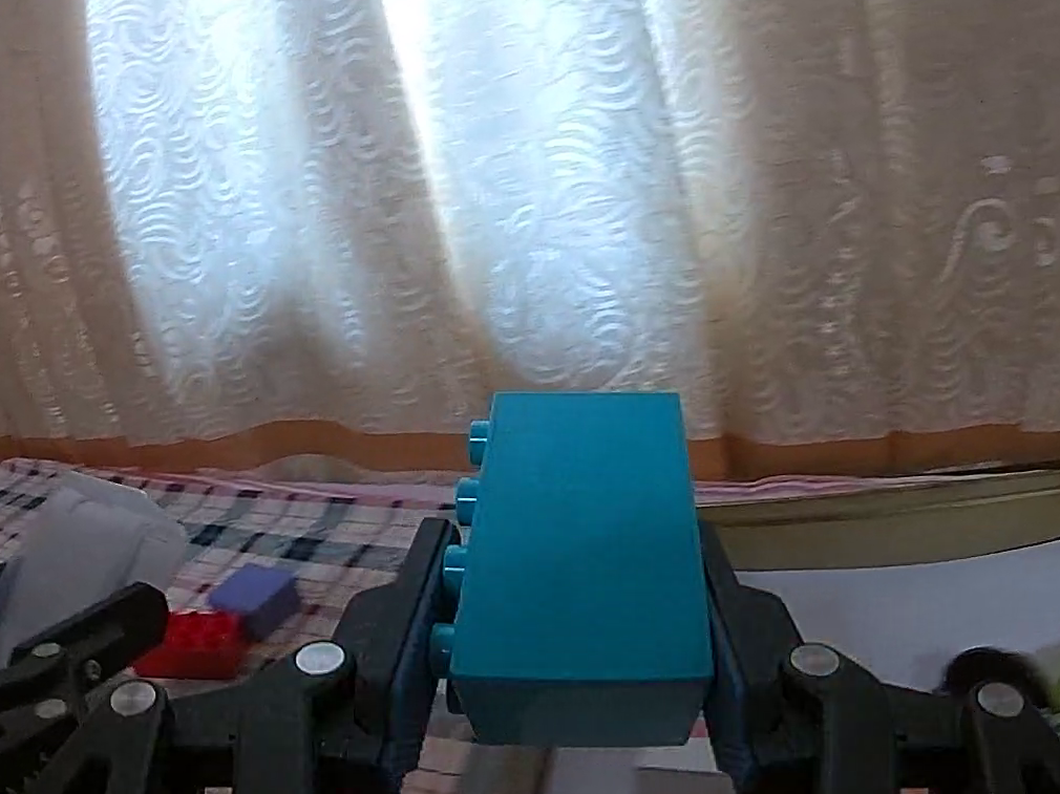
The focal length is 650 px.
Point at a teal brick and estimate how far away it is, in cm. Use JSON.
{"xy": [587, 571], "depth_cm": 9.6}
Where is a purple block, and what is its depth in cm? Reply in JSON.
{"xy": [256, 599], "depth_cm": 28.8}
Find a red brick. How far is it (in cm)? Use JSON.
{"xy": [200, 641], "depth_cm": 25.5}
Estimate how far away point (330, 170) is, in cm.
35.7
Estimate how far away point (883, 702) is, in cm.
6.5
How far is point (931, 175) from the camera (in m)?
0.296
